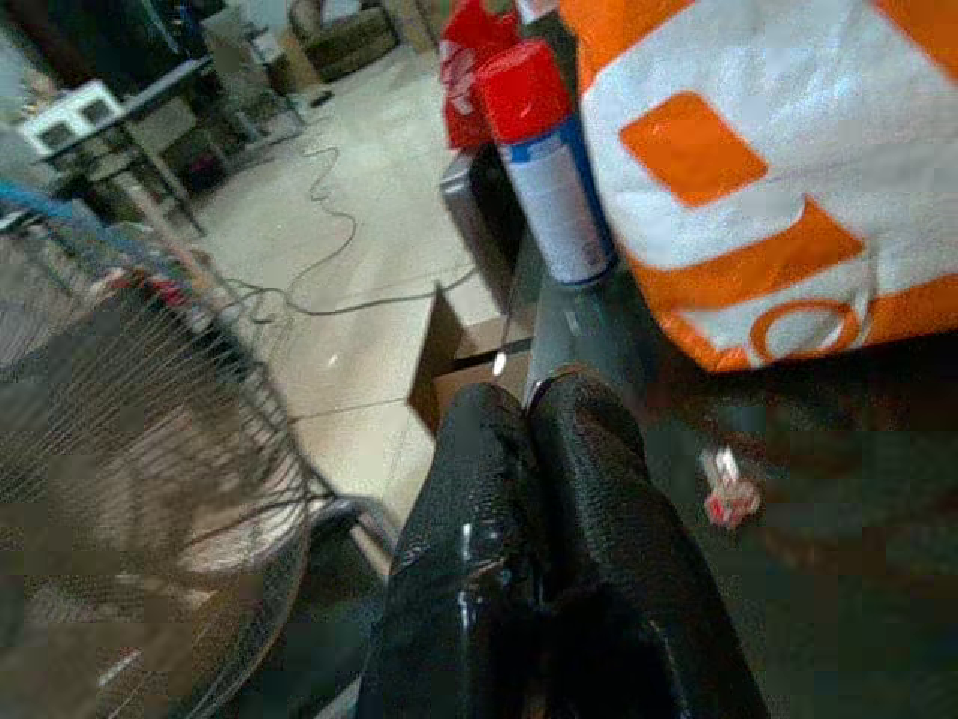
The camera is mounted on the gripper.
For my lab report, what is the width of the keys at (726, 489) (cm)? No need to be exact. Say it as you would aloud. -> Two centimetres
please estimate depth for the keys at (726, 489)
Use cm. No need to be exact. Say it as you would aloud. -> Thirty-two centimetres
Find the distance between the spray can at (553, 167) and the keys at (726, 489). Use cm. No need to be exact. Say it as you would aloud. -> Twenty-six centimetres
i need the depth for the spray can at (553, 167)
Use cm. No need to be exact. Say it as you would aloud. -> Forty-five centimetres
